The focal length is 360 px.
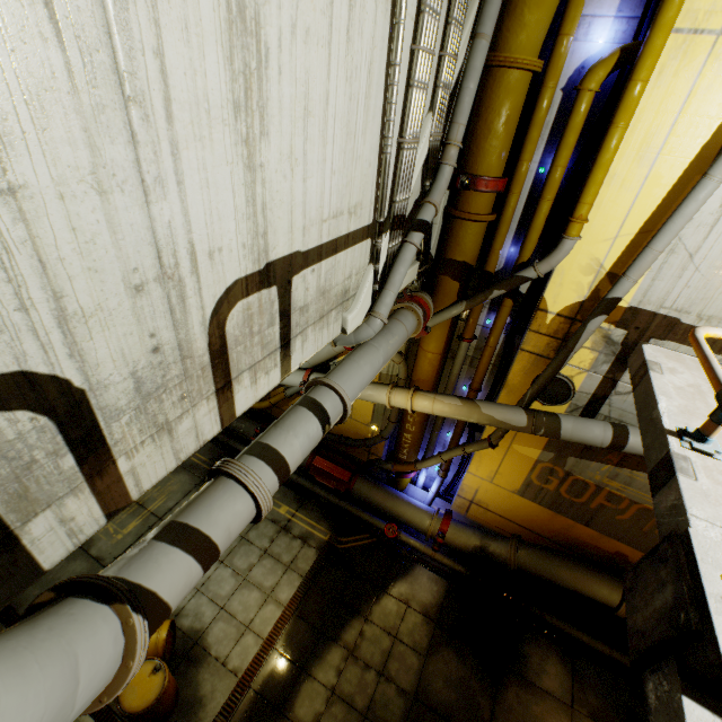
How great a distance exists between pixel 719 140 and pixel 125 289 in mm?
7280

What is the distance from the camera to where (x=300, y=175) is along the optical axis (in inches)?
118

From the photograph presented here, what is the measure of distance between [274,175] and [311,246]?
85cm

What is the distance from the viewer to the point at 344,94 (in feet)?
10.3

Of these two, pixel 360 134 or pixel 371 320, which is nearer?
pixel 360 134

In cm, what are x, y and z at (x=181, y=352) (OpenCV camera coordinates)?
(-126, -6, 254)

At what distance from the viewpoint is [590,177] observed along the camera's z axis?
17.7 ft

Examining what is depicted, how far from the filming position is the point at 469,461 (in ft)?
31.8

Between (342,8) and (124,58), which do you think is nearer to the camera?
(124,58)

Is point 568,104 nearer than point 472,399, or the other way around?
point 568,104

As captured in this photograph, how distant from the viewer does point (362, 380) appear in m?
4.59

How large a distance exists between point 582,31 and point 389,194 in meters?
3.99

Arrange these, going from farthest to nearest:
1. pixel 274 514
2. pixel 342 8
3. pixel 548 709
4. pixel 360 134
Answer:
1. pixel 274 514
2. pixel 548 709
3. pixel 360 134
4. pixel 342 8

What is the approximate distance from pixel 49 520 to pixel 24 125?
6.69ft

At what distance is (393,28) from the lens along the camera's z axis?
11.3 feet

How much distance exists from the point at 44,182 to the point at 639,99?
260 inches

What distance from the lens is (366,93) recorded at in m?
3.42

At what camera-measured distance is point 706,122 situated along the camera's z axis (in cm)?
487

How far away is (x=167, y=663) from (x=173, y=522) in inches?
283

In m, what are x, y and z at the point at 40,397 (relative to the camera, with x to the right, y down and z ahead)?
(-1.63, 0.19, 1.83)

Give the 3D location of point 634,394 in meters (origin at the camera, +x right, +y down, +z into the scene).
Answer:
(2.11, 0.26, 2.78)

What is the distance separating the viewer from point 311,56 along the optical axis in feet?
8.70

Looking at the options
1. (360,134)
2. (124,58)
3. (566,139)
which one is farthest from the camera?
(566,139)
